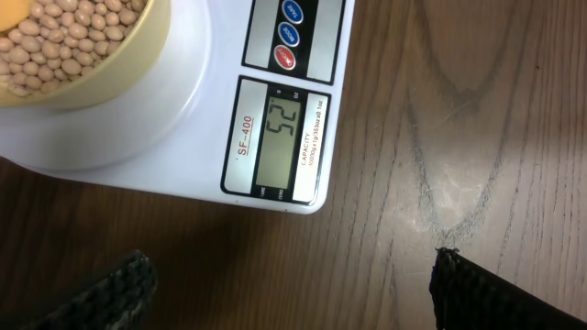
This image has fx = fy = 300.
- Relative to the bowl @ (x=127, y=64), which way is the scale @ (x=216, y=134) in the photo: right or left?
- right
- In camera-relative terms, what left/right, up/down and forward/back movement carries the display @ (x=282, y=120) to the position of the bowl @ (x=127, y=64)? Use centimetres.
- 6.1 centimeters to the left / 1.5 centimeters up / 5.5 centimeters back
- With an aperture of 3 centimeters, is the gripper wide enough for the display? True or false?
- true
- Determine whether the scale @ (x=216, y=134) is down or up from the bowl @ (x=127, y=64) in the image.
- down
